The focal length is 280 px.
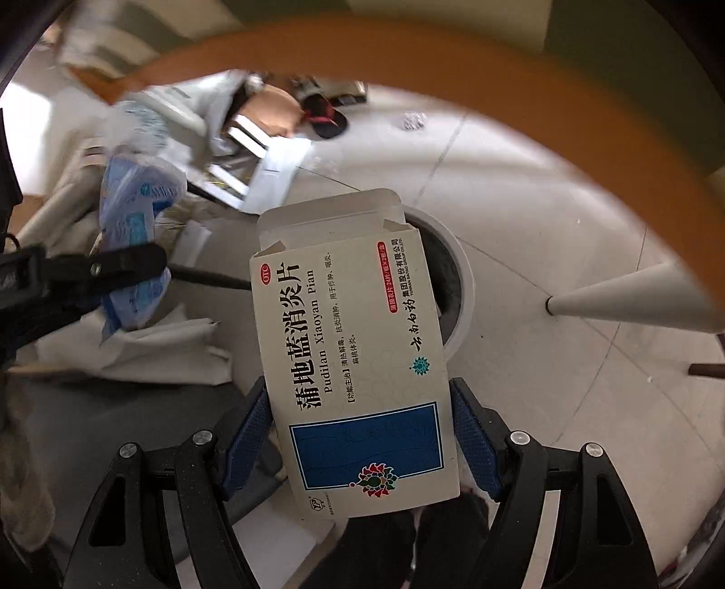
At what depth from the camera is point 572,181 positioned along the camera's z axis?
499mm

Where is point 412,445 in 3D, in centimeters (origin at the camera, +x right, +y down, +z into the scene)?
(2.0, 5.4, 9.9)

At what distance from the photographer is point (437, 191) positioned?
0.593 meters

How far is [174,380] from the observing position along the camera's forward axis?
0.511 m

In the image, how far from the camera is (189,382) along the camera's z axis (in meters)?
0.554

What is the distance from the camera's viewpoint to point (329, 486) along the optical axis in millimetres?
97

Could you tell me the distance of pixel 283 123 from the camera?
0.670 m

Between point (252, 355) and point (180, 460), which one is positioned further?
point (252, 355)

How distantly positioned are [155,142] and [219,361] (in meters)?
0.574

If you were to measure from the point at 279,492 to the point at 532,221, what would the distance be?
93.2 cm

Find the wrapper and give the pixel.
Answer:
[132,227]

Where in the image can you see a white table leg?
[635,304]

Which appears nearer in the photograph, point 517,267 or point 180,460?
point 180,460

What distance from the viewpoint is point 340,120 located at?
26.08 inches

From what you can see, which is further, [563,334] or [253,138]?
[253,138]

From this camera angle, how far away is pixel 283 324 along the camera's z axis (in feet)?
0.344

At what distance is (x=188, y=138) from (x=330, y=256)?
0.880 meters

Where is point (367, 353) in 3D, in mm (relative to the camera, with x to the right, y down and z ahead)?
(2, 17, 103)

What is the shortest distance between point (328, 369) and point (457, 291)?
29.3cm
